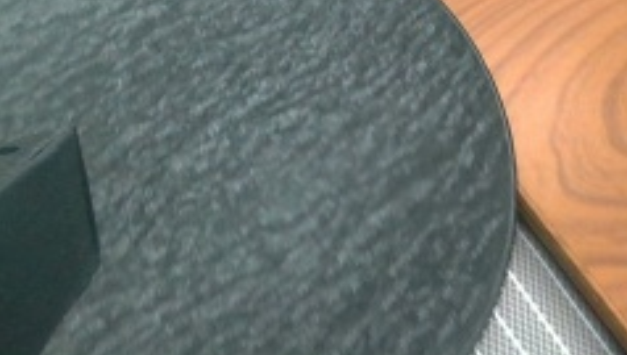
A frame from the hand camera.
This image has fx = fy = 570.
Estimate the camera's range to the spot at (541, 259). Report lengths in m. 0.185
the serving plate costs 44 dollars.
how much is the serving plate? the serving plate costs 44 dollars.
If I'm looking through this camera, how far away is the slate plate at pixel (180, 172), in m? 0.174
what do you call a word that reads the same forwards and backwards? a word that reads the same both ways is called a palindrome.
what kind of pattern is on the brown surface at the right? curved wood grain
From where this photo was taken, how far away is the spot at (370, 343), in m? 0.148
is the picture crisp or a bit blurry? a bit blurry
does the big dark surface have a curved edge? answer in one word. yes
